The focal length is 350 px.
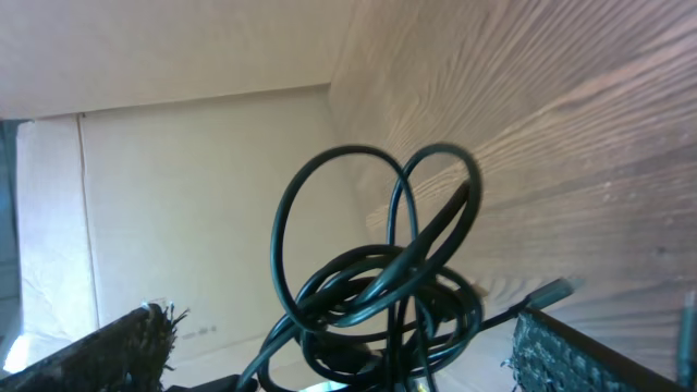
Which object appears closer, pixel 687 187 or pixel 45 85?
pixel 687 187

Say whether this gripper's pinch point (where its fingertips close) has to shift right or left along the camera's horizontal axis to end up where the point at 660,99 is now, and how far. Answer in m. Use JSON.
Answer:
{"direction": "right", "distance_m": 0.215}

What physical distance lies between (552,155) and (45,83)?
932 mm

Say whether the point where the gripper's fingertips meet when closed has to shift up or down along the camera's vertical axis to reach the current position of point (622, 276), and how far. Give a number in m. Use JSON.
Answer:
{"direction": "down", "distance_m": 0.034}

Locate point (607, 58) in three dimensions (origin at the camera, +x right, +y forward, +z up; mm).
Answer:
(198, 265, 103)

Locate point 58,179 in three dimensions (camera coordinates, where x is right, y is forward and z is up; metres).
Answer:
(-0.696, 0.848, 0.036)

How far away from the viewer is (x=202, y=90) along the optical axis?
88.4cm

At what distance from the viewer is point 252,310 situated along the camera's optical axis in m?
0.878

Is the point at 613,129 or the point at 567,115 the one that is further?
the point at 567,115

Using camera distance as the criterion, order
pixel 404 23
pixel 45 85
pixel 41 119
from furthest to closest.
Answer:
pixel 41 119 > pixel 45 85 > pixel 404 23

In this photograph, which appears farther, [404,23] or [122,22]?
[122,22]

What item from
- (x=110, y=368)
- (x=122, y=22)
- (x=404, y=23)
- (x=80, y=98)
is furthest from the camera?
(x=80, y=98)

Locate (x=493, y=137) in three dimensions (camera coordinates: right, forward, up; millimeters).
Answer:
(171, 405, 65)

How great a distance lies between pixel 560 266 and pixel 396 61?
15.49 inches

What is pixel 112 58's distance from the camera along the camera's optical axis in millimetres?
698

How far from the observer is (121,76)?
29.91 inches

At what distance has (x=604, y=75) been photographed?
0.885 feet

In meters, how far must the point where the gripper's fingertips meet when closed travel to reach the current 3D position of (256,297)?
0.854

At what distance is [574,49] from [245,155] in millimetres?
824

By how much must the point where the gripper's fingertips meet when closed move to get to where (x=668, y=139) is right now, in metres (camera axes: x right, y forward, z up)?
(0.222, 0.146, 0.072)

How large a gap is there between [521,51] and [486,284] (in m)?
0.305

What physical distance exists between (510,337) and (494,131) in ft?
0.895

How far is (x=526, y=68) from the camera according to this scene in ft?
1.107

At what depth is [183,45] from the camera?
2.306 ft

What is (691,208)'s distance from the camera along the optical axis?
0.238 meters

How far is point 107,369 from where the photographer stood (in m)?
0.070

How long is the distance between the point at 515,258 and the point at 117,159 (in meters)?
0.927
